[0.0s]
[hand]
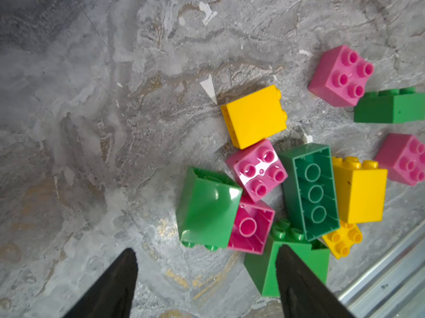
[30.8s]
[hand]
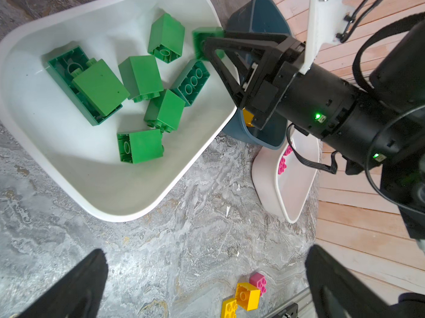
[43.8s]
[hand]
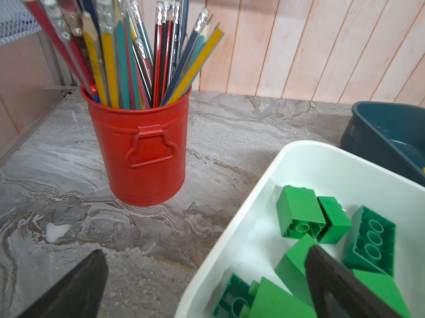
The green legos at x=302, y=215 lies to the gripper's right.
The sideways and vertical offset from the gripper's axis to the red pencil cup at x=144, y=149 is 5 cm left and 0 cm up.
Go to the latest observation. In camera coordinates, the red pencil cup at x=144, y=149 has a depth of 17 cm.
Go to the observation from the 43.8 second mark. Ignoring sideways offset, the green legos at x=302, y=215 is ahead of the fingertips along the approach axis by 8 cm.
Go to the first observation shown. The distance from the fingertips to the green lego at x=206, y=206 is 3 cm.
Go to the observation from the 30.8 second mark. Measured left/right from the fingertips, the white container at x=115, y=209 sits 8 cm left.
